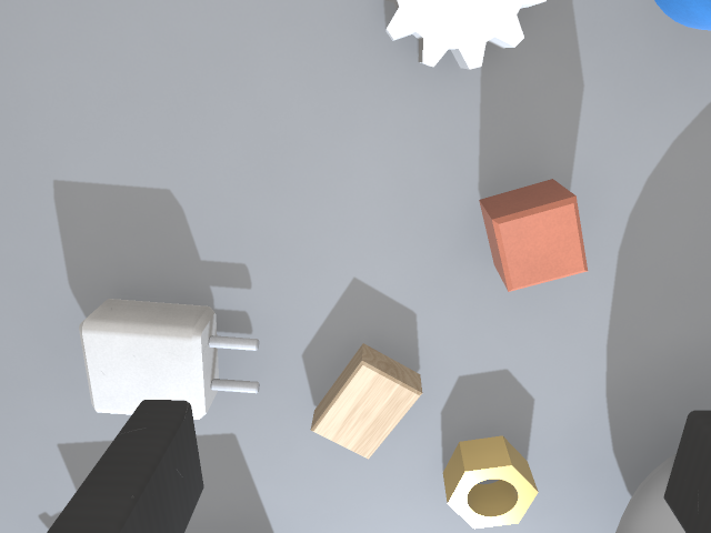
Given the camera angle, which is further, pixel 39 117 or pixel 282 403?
pixel 282 403

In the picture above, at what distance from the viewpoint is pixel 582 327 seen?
7.47 inches

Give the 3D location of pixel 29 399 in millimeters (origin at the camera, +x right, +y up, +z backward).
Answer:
(-135, -55, -215)

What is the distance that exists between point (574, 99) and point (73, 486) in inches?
10.27

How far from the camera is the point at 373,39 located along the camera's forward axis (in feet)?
0.508

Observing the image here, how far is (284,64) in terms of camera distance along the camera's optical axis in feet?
0.523

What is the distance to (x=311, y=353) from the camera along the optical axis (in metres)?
0.200

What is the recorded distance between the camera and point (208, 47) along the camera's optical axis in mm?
159

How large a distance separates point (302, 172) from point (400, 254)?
0.045 meters

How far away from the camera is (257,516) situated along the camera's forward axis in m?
0.236

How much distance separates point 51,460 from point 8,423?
2.4cm

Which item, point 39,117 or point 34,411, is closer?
point 39,117

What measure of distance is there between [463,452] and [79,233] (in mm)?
170

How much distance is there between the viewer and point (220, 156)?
0.172 metres

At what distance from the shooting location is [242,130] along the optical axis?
0.168 metres

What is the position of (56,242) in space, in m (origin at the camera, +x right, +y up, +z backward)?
(-0.108, 0.009, -0.187)
